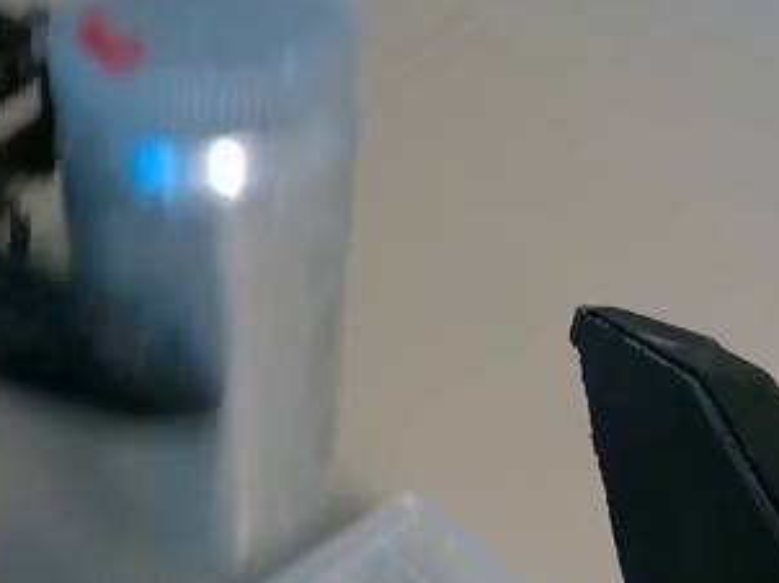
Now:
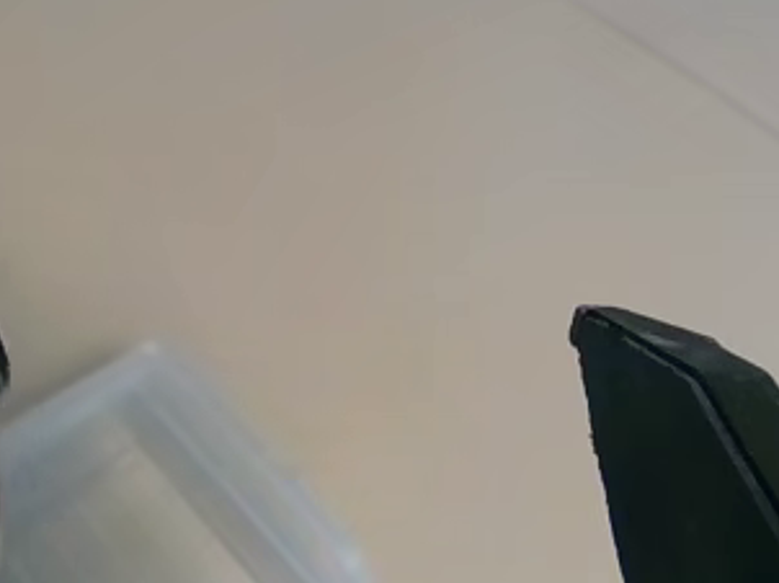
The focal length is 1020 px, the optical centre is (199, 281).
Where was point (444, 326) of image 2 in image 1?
hidden
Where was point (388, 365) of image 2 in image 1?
hidden
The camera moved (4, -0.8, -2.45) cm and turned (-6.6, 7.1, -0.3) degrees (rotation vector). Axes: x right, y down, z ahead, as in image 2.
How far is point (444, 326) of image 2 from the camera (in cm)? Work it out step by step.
Match in image 1: hidden, so can't triangulate
Depth ≈ 37.2 cm
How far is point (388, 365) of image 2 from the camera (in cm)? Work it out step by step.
Match in image 1: hidden, so can't triangulate
Depth ≈ 36.1 cm
